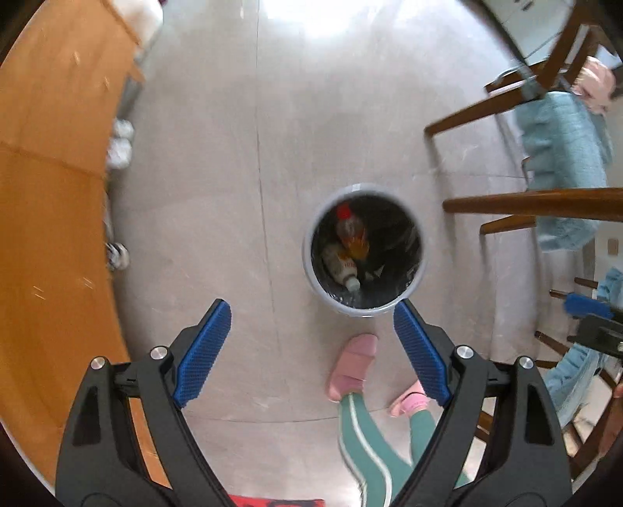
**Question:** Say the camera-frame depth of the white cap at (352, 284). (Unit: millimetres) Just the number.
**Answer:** 525

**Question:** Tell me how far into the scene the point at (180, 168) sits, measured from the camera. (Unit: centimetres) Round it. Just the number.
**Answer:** 61

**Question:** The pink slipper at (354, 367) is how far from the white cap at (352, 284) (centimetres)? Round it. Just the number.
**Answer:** 28

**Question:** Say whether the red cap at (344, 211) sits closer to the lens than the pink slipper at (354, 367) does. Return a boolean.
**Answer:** True

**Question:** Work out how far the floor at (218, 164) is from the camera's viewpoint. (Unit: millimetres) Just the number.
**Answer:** 620

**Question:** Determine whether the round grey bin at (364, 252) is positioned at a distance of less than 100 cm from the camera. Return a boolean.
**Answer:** True

